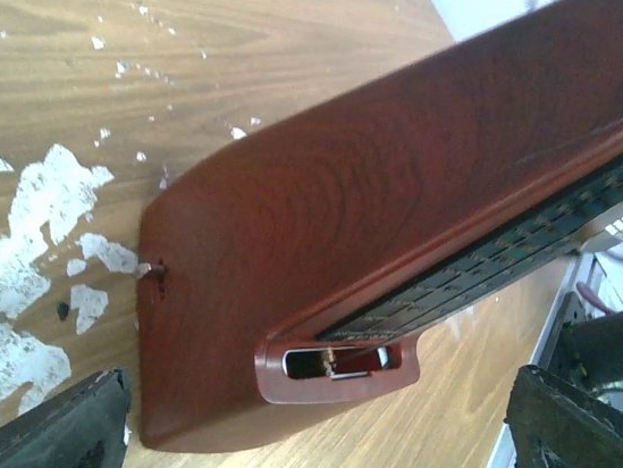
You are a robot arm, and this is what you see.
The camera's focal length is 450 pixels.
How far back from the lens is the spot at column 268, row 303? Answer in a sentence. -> Along the camera's viewing axis, the spot at column 268, row 303 is 12.7 centimeters out.
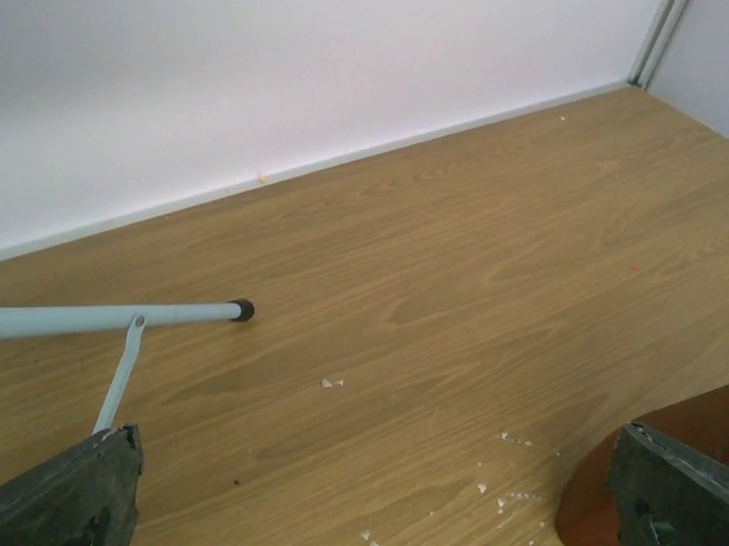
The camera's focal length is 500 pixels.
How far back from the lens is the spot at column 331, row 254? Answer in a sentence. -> Along the camera's viewing axis, the spot at column 331, row 254 is 49.2 centimeters out.
